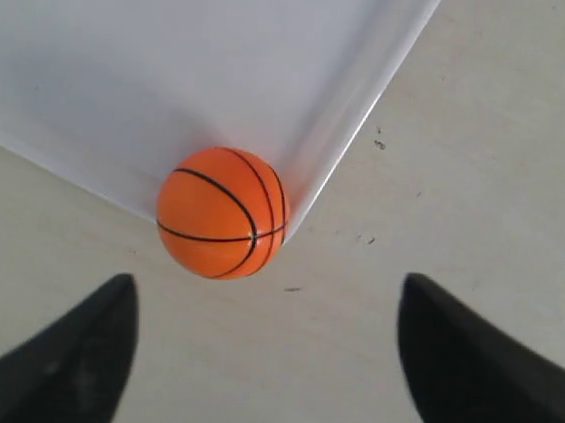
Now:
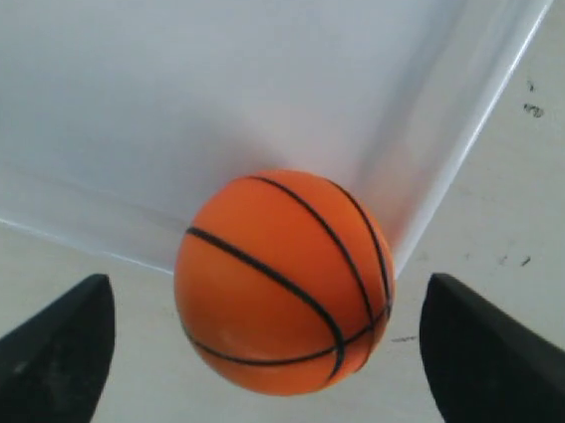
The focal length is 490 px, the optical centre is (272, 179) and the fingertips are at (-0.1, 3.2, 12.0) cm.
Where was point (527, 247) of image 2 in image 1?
[373, 232]
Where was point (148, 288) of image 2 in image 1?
[119, 228]
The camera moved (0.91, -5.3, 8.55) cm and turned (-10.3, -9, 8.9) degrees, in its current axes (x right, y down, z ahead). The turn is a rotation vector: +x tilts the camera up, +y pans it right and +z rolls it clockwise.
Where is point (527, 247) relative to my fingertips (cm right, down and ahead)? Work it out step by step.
Match in image 1: (373, 232)
Lens distortion: small
With the camera's turn undone = (373, 232) rotated by (10.3, 9, -8.9) degrees = (457, 121)
Disparity in y = 121 − 247 = -126 px
Pixels from centre = 121 − 179 = -58 px
Depth = (focal length × move down − pixels from centre × move ahead) / disparity = (490 × (-5.3) − (-58) × 8.55) / (-126) = (-2597 − (-495.9)) / (-126) = -2101.1 / (-126) = 16.7 cm
Right of the camera = (x − centre x) × depth / focal length = (527 − 272) × 16.7 / 490 = 8.7 cm
Down from the camera = (y − centre y) × depth / focal length = (247 − 179) × 16.7 / 490 = 2.3 cm
Offset = (right, down, depth) − fingertips = (8.7, 2.3, 16.7) − (-0.1, 3.2, 12.0) = (8.8, -0.9, 4.7) cm
Between the fingers? no
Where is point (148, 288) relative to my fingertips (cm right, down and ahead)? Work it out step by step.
Match in image 1: (119, 228)
Lens distortion: small
With the camera's turn undone = (119, 228) rotated by (10.3, 9, -8.9) degrees = (203, 156)
Disparity in y = 156 − 288 = -132 px
Pixels from centre = 156 − 179 = -23 px
Depth = (focal length × move down − pixels from centre × move ahead) / disparity = (490 × (-5.3) − (-23) × 8.55) / (-132) = (-2597 − (-196.65)) / (-132) = -2400.35 / (-132) = 18.2 cm
Right of the camera = (x − centre x) × depth / focal length = (148 − 272) × 18.2 / 490 = -4.6 cm
Down from the camera = (y − centre y) × depth / focal length = (288 − 179) × 18.2 / 490 = 4.0 cm
Offset = (right, down, depth) − fingertips = (-4.6, 4.0, 18.2) − (-0.1, 3.2, 12.0) = (-4.5, 0.8, 6.2) cm
Between the fingers? no
